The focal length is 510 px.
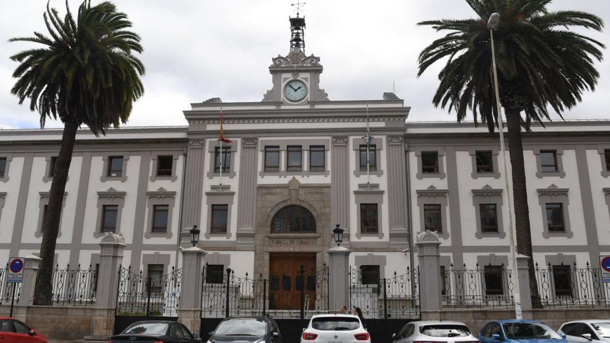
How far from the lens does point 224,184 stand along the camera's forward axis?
32.3m

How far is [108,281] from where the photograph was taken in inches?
776

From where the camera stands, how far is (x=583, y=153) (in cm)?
3231

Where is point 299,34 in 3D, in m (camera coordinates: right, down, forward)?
(-0.40, -10.07, 37.06)

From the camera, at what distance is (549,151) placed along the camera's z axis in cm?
3273

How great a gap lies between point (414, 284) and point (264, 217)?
10.2 m

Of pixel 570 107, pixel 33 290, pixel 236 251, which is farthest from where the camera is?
pixel 236 251

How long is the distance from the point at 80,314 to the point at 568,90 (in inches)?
931

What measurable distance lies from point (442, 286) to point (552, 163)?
1109 centimetres

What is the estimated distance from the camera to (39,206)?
112 feet

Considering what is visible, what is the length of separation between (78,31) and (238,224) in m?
14.0

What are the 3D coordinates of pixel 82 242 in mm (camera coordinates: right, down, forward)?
(-14439, 4617, 33007)

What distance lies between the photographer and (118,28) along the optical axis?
86.9ft

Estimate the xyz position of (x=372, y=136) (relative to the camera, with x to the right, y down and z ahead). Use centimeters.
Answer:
(432, -222, 3239)

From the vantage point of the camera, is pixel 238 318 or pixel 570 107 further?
pixel 570 107

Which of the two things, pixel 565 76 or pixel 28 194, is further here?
pixel 28 194

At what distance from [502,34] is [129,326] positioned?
20344mm

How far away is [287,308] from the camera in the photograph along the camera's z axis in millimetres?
28409

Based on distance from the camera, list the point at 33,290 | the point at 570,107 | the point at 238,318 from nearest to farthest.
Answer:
the point at 238,318 → the point at 33,290 → the point at 570,107

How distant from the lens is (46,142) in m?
35.1

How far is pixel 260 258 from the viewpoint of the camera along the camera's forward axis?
101 feet

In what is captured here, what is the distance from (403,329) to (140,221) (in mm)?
23112
